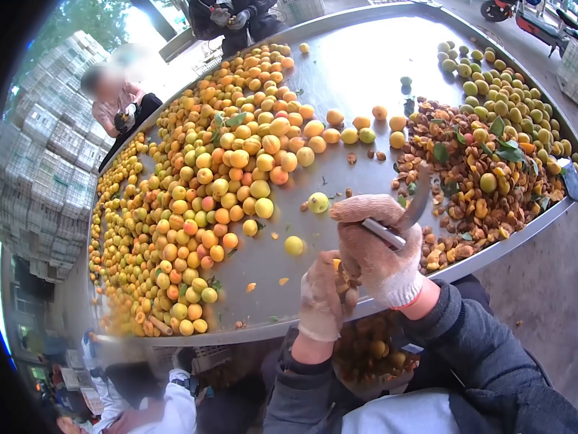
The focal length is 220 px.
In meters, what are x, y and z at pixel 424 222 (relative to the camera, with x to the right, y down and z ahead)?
(0.263, 0.010, 0.376)

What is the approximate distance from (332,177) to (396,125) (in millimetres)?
200

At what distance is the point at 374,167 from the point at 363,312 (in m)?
0.30

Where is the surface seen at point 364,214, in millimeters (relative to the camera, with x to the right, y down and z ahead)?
(56, -2, 159)

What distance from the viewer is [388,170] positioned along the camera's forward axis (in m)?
0.44

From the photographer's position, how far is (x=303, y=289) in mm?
281

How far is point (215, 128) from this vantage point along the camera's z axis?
0.61 m

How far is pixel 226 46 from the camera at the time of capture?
0.94m

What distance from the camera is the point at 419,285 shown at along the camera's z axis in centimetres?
19.3

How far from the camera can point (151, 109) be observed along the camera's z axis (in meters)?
1.07

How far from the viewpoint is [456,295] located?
193mm

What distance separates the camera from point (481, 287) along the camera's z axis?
0.27 metres

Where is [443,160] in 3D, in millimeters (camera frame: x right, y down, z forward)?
(324, -123, 377)

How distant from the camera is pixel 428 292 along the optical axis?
0.19 meters
